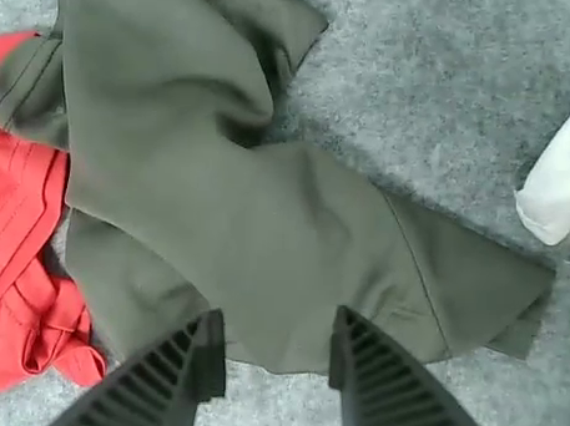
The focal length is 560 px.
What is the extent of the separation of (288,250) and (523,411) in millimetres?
135

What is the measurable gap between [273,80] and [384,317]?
12.0cm

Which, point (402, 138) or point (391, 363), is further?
point (402, 138)

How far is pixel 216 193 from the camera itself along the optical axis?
213 millimetres

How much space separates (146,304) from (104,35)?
0.114m

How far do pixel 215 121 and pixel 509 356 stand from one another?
6.69 inches

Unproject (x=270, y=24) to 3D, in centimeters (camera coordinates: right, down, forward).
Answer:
(-0.7, -8.4, 25.4)

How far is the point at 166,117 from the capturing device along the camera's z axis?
0.708 ft

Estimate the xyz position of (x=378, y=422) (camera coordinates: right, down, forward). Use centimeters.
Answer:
(1.5, 3.5, 9.3)

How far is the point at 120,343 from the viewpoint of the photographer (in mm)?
223

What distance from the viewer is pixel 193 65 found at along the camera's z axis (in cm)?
23.9

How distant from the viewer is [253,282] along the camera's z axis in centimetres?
22.2

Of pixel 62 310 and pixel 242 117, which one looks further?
pixel 62 310

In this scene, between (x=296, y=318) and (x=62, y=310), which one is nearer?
(x=296, y=318)

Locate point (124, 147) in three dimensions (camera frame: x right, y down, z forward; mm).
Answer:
(-62, -25, 214)

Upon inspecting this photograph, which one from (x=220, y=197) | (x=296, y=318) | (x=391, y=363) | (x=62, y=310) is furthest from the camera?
(x=62, y=310)

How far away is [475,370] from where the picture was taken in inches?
10.35

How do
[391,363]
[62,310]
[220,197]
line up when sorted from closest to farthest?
[391,363], [220,197], [62,310]

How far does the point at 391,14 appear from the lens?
265mm

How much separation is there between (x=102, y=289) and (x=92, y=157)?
2.05 inches

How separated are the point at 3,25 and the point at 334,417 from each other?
258 millimetres

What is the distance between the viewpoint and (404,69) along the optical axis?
0.869 ft

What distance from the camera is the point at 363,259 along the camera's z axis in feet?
0.835
